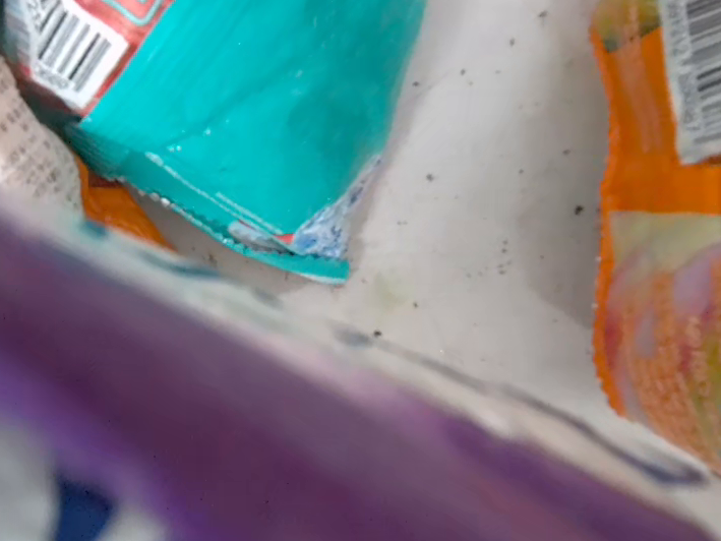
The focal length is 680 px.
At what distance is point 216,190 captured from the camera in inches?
5.26

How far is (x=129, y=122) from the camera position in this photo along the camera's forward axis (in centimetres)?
11.9

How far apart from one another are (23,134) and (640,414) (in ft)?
0.41

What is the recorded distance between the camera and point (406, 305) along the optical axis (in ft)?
0.59

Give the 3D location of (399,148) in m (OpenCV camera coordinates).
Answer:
(0.008, -0.028, 0.178)

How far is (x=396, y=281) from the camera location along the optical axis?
17.9cm

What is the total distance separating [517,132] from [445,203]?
0.076 feet

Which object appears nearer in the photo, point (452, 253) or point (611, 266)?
point (611, 266)

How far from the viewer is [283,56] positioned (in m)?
0.12

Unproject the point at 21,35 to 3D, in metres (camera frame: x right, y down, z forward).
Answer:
(-0.061, -0.040, 0.112)

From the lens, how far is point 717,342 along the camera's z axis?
129 millimetres

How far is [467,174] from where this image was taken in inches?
7.03

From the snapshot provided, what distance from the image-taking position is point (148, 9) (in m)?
0.11

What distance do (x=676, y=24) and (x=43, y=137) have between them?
11.9cm

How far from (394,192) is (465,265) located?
24 millimetres

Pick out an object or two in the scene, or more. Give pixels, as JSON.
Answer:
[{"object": "purple packet", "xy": [87, 499]}]
